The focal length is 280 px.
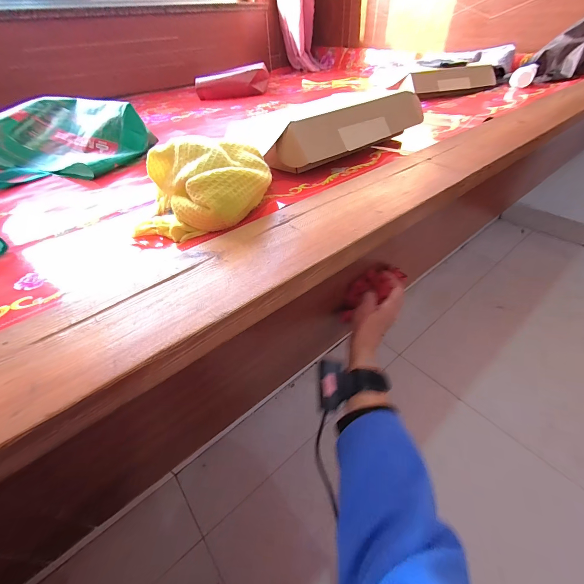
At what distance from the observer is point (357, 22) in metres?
1.65

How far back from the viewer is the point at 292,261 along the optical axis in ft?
1.13

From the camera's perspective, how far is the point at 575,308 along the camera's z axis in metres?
1.16

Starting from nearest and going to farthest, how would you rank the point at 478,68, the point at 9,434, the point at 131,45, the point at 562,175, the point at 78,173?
the point at 9,434 → the point at 78,173 → the point at 478,68 → the point at 562,175 → the point at 131,45

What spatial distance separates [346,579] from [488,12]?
1.94 meters

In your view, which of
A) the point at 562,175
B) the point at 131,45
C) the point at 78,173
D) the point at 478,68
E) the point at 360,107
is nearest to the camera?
the point at 360,107

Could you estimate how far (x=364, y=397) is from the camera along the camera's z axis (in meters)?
0.38

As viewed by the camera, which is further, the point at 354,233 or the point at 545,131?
the point at 545,131

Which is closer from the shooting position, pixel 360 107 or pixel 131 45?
pixel 360 107

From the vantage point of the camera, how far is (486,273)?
133.8 cm

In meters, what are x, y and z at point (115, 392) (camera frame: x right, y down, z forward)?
(-0.152, 0.086, 0.243)

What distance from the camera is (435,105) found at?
975mm

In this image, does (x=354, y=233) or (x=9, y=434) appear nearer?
(x=9, y=434)

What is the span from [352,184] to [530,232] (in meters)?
1.56

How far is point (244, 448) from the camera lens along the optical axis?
805mm

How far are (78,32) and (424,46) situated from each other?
5.650 feet

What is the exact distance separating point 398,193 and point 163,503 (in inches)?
35.51

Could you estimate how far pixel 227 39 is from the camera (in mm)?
1742

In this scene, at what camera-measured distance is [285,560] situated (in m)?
0.63

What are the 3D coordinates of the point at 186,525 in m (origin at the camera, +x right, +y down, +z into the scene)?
(-0.258, 0.570, 0.689)

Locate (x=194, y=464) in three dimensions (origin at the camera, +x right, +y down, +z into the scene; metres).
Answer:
(-0.274, 0.484, 0.790)

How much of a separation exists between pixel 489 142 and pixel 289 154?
1.437ft

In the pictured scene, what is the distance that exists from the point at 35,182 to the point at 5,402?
753mm
